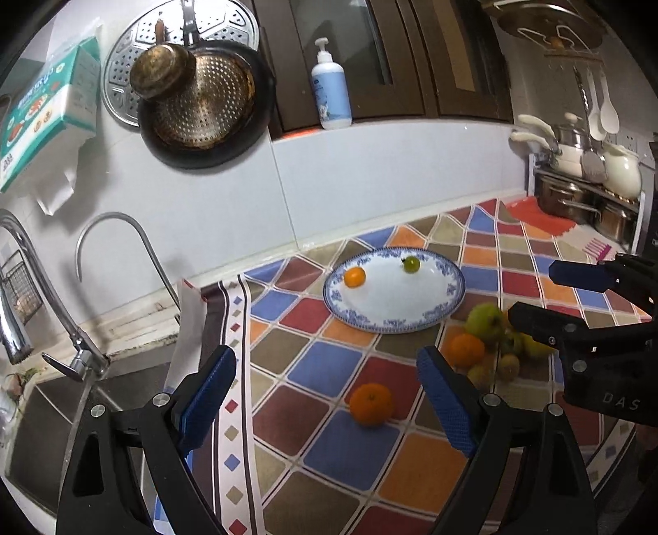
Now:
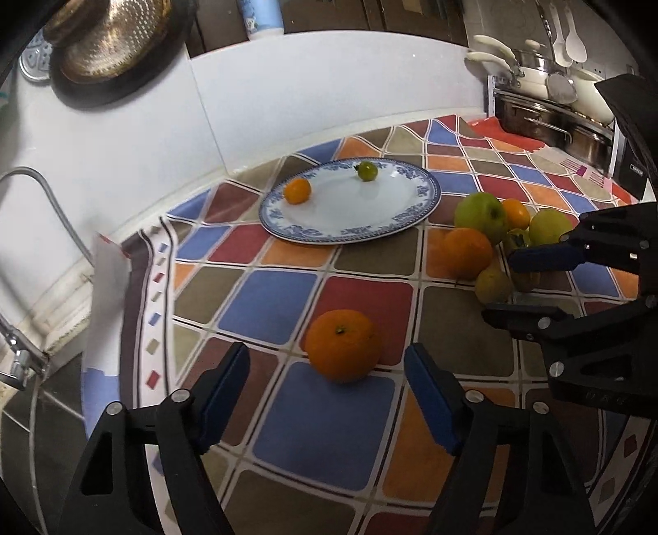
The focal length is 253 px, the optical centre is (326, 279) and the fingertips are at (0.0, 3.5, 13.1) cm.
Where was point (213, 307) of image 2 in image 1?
[284, 363]
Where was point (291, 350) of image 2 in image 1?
[338, 402]
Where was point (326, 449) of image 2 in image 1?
[350, 464]
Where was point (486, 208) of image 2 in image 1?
[487, 319]
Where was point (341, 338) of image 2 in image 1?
[371, 402]
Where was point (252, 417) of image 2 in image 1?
[306, 440]
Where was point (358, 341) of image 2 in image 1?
[381, 405]
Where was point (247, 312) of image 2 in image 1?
[310, 371]
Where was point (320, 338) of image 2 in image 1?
[358, 399]
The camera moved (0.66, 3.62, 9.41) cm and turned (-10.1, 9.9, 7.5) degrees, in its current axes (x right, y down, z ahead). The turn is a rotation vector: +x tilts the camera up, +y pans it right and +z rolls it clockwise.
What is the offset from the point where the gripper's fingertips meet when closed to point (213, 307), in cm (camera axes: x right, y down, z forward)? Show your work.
Same point in image 1: (284, 363)
Lens distortion: too large to triangulate
Estimated depth ≈ 21.1 cm
Right of the camera ≈ -10.2 cm
Down from the camera ≈ 2.5 cm
From the fingertips = (right, down, depth) - fingertips = (-10.2, 2.5, 21.1) - (0.0, 3.5, 13.1) = (-10.2, -1.0, 8.0) cm
Between the fingers? no
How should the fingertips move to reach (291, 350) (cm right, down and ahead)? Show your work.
Same point in image 1: (338, 402)
Lens distortion: too large to triangulate
Estimated depth ≈ 16.6 cm
Right of the camera ≈ -2.4 cm
Down from the camera ≈ 4.8 cm
From the fingertips = (right, down, depth) - fingertips = (-2.4, 4.8, 16.6) - (0.0, 3.5, 13.1) = (-2.4, 1.3, 3.5) cm
Between the fingers? no
